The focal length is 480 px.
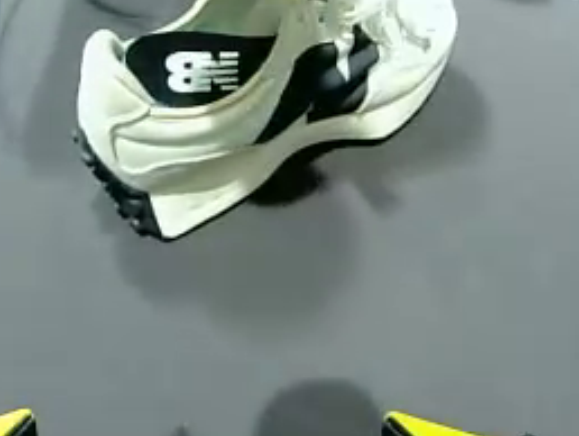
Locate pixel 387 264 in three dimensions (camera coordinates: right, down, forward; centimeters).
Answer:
(5.8, 2.7, 27.9)

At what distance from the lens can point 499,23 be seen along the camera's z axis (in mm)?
394

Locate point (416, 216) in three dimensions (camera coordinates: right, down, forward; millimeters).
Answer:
(80, -1, 294)

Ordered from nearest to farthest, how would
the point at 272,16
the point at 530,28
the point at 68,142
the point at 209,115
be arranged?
the point at 209,115
the point at 272,16
the point at 68,142
the point at 530,28

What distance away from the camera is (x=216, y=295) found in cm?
26.6

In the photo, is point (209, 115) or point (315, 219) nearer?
point (209, 115)

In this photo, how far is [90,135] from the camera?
0.221 m

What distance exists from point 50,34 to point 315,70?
0.276 m

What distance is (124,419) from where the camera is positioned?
23.0 centimetres

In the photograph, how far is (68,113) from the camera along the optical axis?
0.329 metres

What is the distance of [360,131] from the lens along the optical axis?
30.9 cm

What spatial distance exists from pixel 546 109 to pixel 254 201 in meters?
0.254

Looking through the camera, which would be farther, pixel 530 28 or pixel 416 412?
pixel 530 28

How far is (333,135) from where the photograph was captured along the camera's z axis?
0.307m

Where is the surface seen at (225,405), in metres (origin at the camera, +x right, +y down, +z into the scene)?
(-0.033, 0.099, 0.237)

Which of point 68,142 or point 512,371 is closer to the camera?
point 512,371

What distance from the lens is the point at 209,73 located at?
0.821 feet

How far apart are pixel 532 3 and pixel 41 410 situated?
55.7 cm

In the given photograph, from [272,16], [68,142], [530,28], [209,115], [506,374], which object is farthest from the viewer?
[530,28]

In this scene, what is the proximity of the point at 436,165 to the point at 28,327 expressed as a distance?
285 millimetres

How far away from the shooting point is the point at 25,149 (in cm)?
31.4

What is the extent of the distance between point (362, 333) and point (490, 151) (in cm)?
16.6

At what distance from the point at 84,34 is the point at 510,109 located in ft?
1.197
